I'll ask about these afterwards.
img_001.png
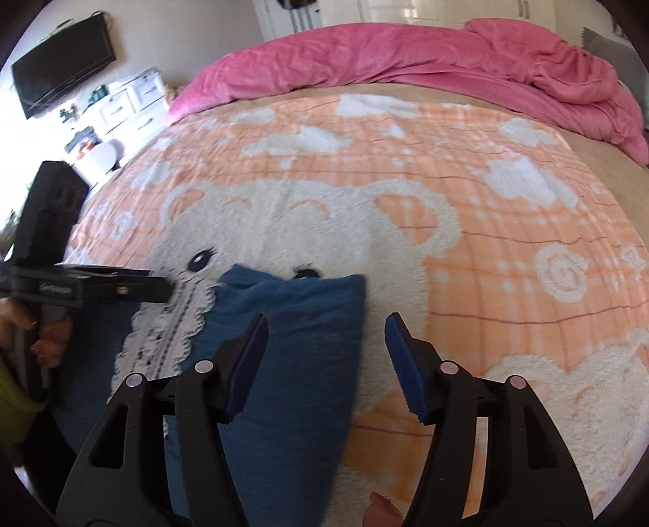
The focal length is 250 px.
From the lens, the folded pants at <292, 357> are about 0.132 metres away.
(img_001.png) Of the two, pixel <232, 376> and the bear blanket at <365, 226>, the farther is the bear blanket at <365, 226>.
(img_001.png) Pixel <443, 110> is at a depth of 0.332 metres.
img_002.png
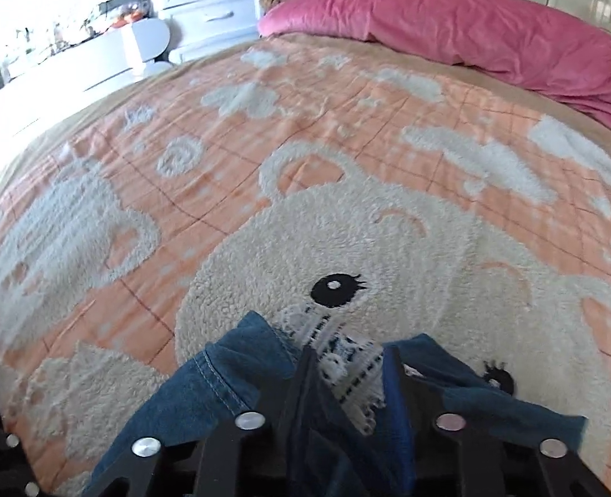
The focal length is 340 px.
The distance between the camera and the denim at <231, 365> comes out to 0.140 metres.
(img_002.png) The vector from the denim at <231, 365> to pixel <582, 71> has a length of 0.743 metres.
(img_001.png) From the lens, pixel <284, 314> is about 0.148 metres away.
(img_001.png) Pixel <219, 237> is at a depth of 0.244 metres.
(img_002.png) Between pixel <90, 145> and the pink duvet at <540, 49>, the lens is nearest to pixel <90, 145>.
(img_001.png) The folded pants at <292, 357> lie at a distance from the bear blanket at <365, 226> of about 0.129 metres.
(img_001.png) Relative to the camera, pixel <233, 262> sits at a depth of 0.218 metres.
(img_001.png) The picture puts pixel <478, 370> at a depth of 0.120 metres.
